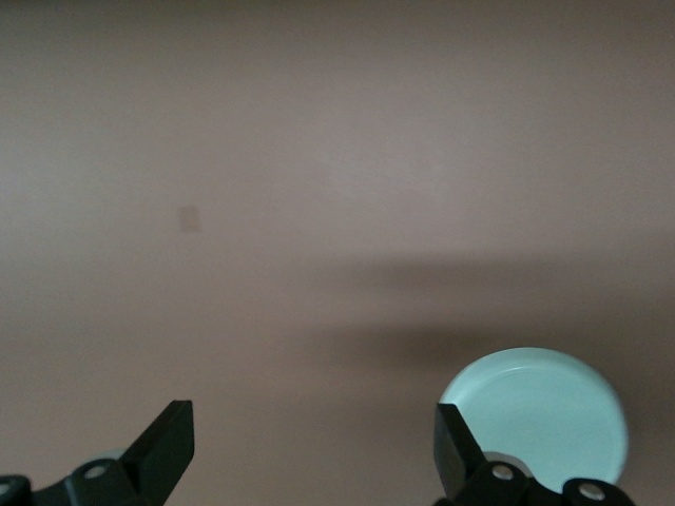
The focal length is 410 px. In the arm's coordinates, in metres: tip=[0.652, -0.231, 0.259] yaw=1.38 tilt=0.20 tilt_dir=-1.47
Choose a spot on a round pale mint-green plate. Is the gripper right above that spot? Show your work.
Round pale mint-green plate: pixel (533, 405)
Going straight down, the gripper lands at: (380, 279)
Error right in the image ≈ 0.147 m
Error up in the image ≈ -0.112 m
Image right, in the arm's axes = (cos(yaw), sin(yaw)) = (cos(1.38), sin(1.38)) = (0.190, 0.982)
Image up, in the arm's axes = (-sin(yaw), cos(yaw)) = (-0.982, 0.190)
Move = error right × image right + error up × image up = 0.147 × (0.190, 0.982) + (-0.112) × (-0.982, 0.190) = (0.138, 0.123) m
New position = tip + move = (0.652, -0.231) + (0.138, 0.123) = (0.790, -0.108) m
Length of the move = √(0.138² + 0.123²) = 0.185 m
Lined up (within 0.02 m)? 0.185 ≥ 0.02, so no
